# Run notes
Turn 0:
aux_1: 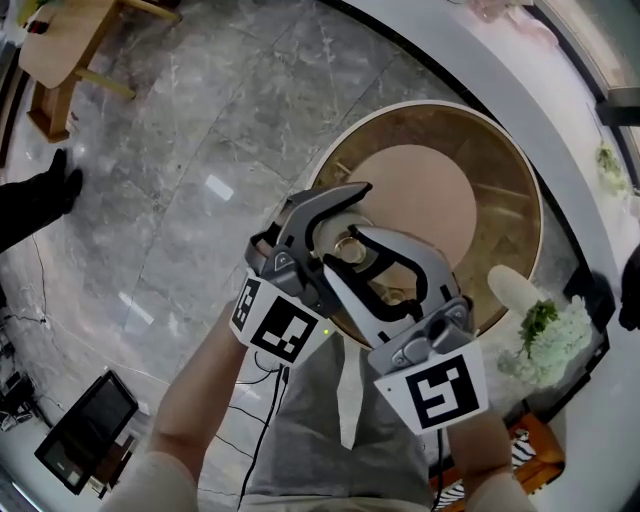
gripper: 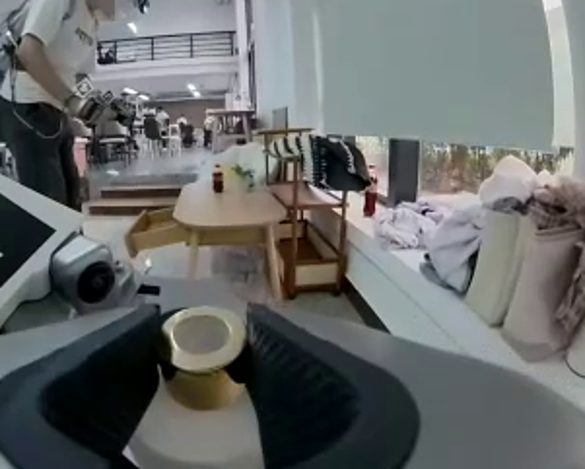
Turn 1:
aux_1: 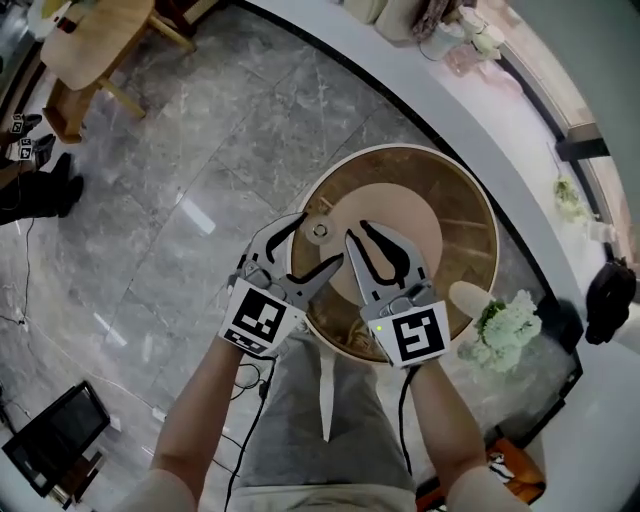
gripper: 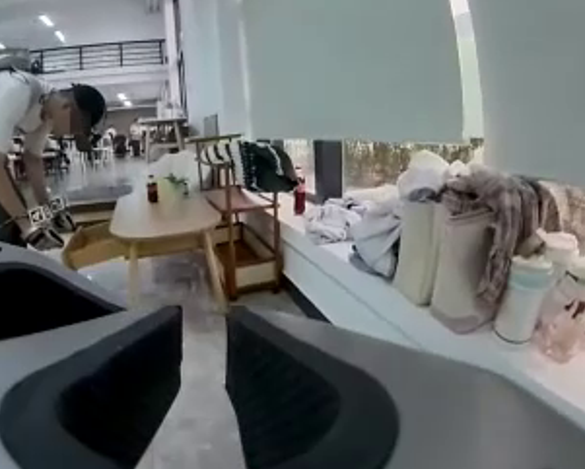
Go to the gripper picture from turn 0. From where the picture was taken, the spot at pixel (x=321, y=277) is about 5 feet away.
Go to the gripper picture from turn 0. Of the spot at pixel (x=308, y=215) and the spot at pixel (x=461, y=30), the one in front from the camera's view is the spot at pixel (x=461, y=30).
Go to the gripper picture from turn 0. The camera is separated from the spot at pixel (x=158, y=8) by 11 feet.
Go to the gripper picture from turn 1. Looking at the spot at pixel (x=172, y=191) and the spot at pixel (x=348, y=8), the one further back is the spot at pixel (x=172, y=191).
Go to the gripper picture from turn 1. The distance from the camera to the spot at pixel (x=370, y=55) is 3 feet.
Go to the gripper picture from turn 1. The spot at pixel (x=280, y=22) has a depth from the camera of 5 feet.
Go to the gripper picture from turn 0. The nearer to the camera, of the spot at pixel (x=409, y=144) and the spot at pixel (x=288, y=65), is the spot at pixel (x=409, y=144).
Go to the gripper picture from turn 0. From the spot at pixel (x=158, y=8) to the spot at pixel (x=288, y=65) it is 9 feet.
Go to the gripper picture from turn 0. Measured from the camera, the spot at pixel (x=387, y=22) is 4 feet away.
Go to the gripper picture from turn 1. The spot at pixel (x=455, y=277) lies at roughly 2 feet from the camera.
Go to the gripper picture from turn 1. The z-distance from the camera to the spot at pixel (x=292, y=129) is 5 feet.
